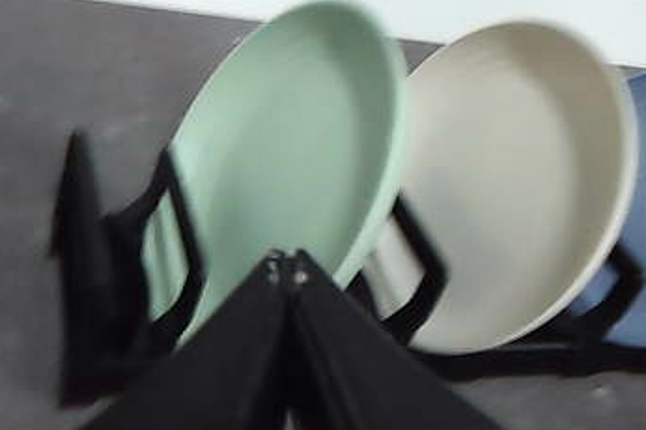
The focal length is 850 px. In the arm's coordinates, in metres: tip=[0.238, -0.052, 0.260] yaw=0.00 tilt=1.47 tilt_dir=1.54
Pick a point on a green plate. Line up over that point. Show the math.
Green plate: at (292, 133)
Spot straight below the gripper: below the picture
Error right in the picture ≈ 0.041 m
Error up in the picture ≈ 0.322 m
Picture right, in the arm's axes = (cos(yaw), sin(yaw)) = (cos(0.00), sin(0.00)) = (1.000, 0.000)
Picture up, in the arm's axes = (-sin(yaw), cos(yaw)) = (0.000, 1.000)
Move = error right × picture right + error up × picture up = 0.041 × (1.000, 0.000) + 0.322 × (0.000, 1.000) = (0.041, 0.322) m
Target = tip + move = (0.238, -0.052) + (0.041, 0.322) = (0.279, 0.270) m
Distance to move = √(0.041² + 0.322²) = 0.325 m
Already lined up (within 0.02 m)? 0.325 ≥ 0.02, so no
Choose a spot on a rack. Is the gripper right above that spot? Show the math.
Rack: at (114, 285)
Spot straight below the gripper: below the picture
Error right in the picture ≈ -0.033 m
Error up in the picture ≈ 0.267 m
Picture right, in the arm's axes = (cos(yaw), sin(yaw)) = (cos(0.00), sin(0.00)) = (1.000, 0.000)
Picture up, in the arm's axes = (-sin(yaw), cos(yaw)) = (0.000, 1.000)
Move = error right × picture right + error up × picture up = -0.033 × (1.000, 0.000) + 0.267 × (0.000, 1.000) = (-0.033, 0.267) m
Target = tip + move = (0.238, -0.052) + (-0.033, 0.267) = (0.205, 0.215) m
Distance to move = √((-0.033)² + 0.267²) = 0.269 m
Lined up (within 0.02 m)? 0.269 ≥ 0.02, so no
